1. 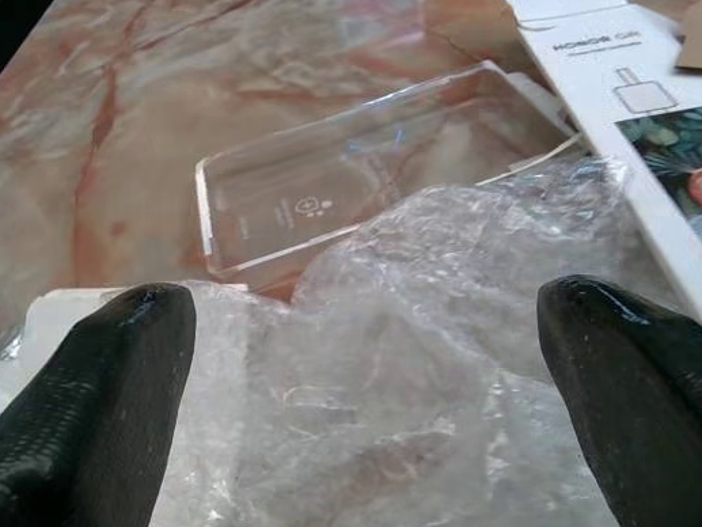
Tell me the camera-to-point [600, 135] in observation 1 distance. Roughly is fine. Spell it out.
Two hundred eight millimetres

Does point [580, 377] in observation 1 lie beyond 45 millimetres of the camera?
Yes

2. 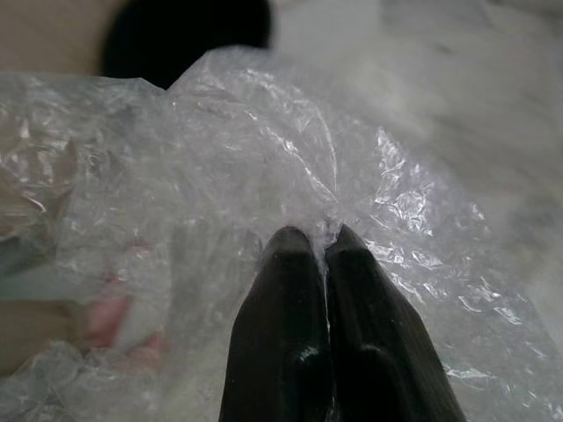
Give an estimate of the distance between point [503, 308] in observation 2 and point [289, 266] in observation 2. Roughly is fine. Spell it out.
Seventy-seven millimetres

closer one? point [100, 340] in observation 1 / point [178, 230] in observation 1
Point [100, 340] in observation 1

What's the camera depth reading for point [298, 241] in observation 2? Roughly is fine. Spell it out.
Eighty millimetres

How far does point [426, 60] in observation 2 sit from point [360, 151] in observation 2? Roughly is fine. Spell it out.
Eight hundred ninety-four millimetres

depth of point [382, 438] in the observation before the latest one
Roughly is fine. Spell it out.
One hundred thirty-six millimetres

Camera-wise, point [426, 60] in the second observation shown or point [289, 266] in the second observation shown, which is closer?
Point [289, 266] in the second observation shown

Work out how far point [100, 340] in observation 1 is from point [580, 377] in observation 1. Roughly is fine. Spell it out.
Seventy-one millimetres

